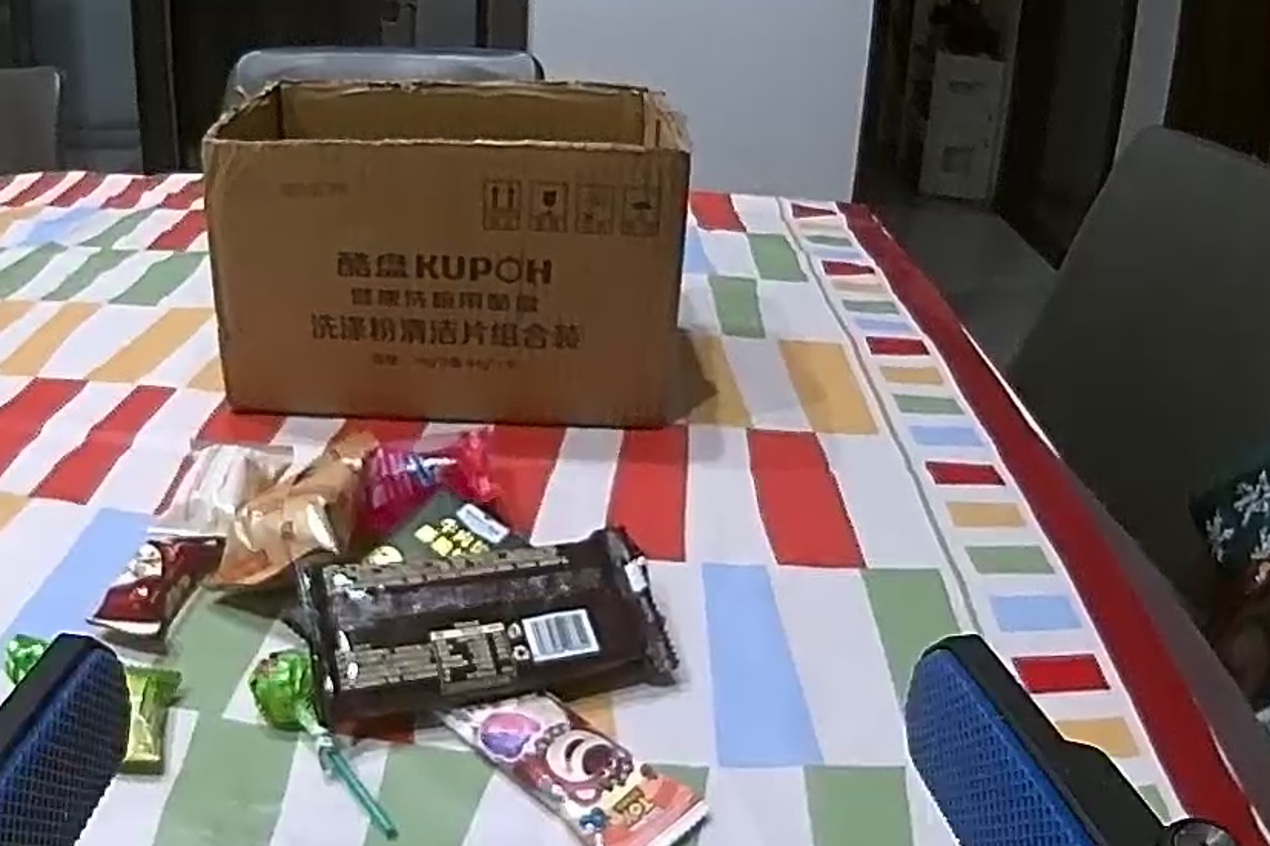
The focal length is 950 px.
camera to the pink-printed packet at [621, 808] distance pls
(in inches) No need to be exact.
10in
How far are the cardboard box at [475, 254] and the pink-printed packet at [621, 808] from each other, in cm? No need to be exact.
26cm
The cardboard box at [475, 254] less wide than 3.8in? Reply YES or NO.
NO
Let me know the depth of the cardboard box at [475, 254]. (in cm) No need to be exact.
44cm
